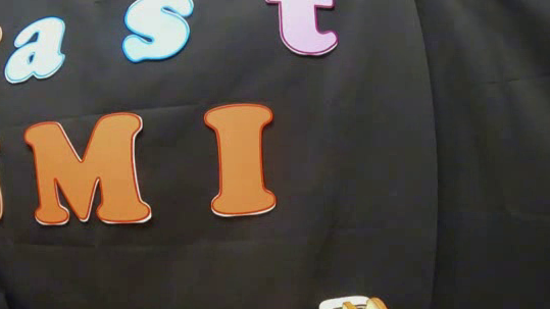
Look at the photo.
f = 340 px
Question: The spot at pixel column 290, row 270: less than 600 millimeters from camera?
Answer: no

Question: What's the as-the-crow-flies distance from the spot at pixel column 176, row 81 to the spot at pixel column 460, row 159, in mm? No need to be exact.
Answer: 812

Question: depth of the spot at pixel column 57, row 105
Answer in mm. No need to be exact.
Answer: 752

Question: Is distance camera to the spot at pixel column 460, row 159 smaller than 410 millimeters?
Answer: no

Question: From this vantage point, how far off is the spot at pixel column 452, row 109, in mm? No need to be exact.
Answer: 846

